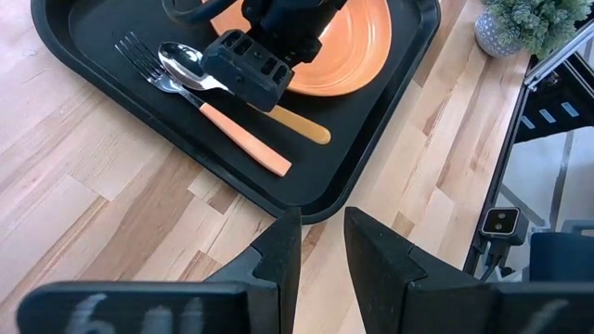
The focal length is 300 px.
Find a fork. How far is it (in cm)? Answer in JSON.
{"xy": [133, 49], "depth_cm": 29.8}
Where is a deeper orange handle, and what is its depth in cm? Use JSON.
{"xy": [261, 152], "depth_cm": 31.9}
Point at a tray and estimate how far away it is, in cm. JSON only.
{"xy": [81, 27], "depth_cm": 28.4}
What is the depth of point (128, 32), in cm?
30.0
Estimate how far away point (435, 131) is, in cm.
44.9
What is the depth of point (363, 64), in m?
0.390
